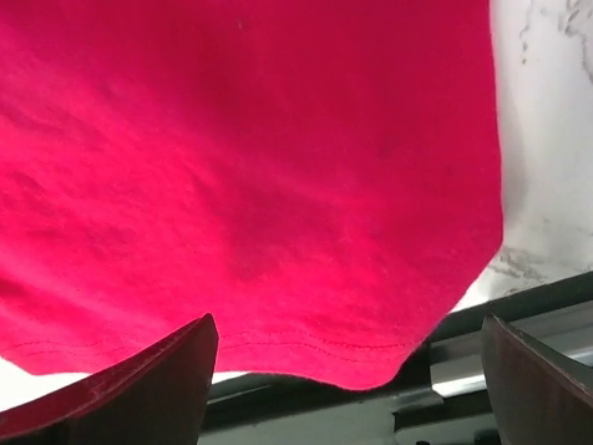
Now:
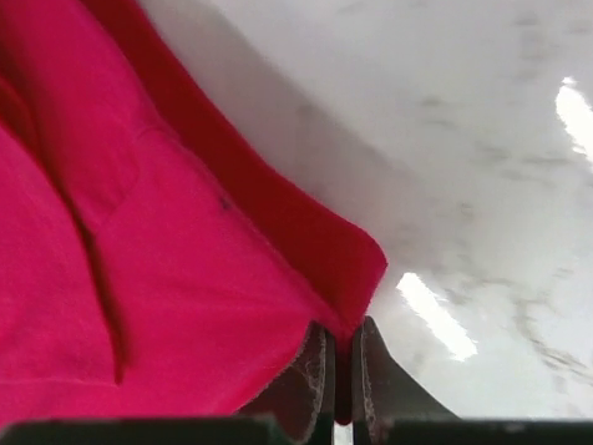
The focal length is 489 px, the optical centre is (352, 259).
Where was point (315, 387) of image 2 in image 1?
on the gripper
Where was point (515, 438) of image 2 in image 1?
on the gripper
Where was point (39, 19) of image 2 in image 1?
out of view
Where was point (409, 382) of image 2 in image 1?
on the gripper
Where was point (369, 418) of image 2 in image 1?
on the gripper
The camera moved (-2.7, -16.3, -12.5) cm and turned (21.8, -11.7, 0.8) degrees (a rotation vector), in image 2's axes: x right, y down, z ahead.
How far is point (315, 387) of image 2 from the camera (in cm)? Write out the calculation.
Same point in image 1: it moves with the camera, so can't triangulate
Depth ~ 9.1 cm
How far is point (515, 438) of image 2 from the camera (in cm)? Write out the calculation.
Same point in image 1: it moves with the camera, so can't triangulate
Depth ~ 3.3 cm
